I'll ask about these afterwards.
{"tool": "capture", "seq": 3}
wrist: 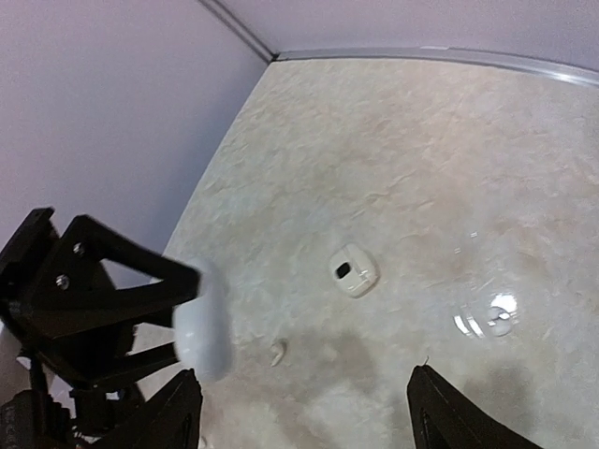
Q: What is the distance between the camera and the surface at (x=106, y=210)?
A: Roughly 539 mm.
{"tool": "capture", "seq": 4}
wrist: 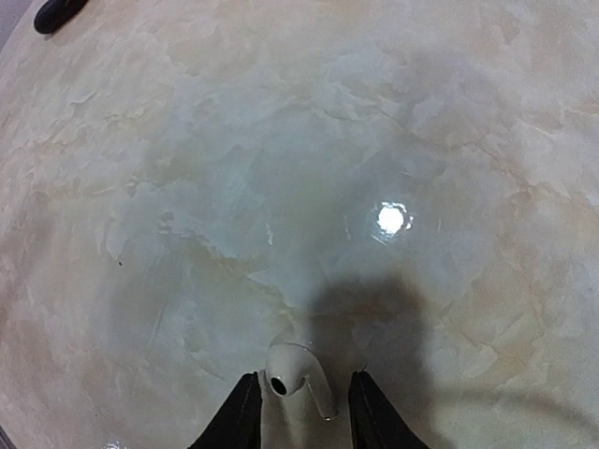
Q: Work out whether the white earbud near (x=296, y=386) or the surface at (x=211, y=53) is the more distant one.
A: The surface at (x=211, y=53).
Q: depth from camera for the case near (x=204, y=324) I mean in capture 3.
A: Roughly 129 mm.
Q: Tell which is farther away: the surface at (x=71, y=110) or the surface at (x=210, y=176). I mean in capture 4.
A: The surface at (x=71, y=110).
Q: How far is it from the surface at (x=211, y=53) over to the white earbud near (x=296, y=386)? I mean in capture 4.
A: Roughly 146 mm.
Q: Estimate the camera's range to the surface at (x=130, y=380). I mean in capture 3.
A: Roughly 148 mm.
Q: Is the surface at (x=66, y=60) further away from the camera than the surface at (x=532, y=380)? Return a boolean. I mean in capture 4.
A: True
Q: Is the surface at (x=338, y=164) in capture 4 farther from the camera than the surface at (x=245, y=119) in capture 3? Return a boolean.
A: False
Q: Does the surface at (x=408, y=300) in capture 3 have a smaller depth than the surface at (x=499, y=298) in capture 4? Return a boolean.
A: False
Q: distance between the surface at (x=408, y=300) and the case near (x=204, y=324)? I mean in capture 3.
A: Roughly 227 mm.
